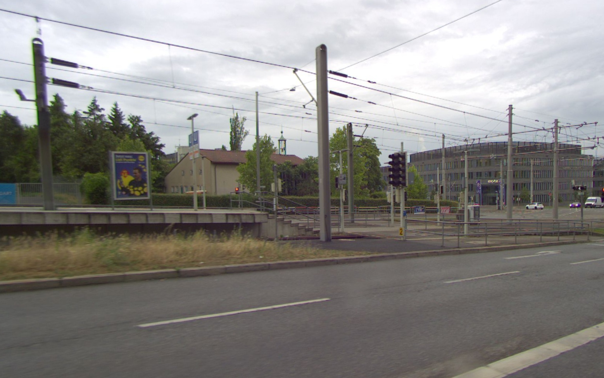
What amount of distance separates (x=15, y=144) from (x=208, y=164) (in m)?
24.9

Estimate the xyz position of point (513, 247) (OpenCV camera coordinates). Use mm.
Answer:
(8461, 2226, 14716)

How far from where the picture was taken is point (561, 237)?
18389 millimetres

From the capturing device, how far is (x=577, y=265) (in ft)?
33.4

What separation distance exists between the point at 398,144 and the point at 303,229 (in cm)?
594

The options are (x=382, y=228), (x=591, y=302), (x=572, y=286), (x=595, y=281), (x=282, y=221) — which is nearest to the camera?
(x=591, y=302)

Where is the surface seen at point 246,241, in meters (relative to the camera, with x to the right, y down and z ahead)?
(-1.49, 1.38, 10.40)

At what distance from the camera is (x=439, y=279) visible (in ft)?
26.1

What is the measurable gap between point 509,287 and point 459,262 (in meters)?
3.24

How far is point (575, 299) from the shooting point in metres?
6.18

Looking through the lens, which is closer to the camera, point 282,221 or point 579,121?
point 282,221

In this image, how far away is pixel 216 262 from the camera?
8.93m

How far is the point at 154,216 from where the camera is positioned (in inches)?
566

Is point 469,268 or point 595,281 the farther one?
point 469,268

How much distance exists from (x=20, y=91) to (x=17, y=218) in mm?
4869

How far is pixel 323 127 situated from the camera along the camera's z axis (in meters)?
14.2

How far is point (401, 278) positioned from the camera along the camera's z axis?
315 inches

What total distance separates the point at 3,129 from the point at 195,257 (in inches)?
2185

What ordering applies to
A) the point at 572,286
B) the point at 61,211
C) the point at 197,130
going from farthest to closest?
1. the point at 197,130
2. the point at 61,211
3. the point at 572,286

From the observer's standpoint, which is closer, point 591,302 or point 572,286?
point 591,302

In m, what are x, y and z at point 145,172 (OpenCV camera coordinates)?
(-6.48, -0.65, 16.36)

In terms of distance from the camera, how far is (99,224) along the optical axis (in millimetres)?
14090

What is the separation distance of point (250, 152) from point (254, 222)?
24649 millimetres
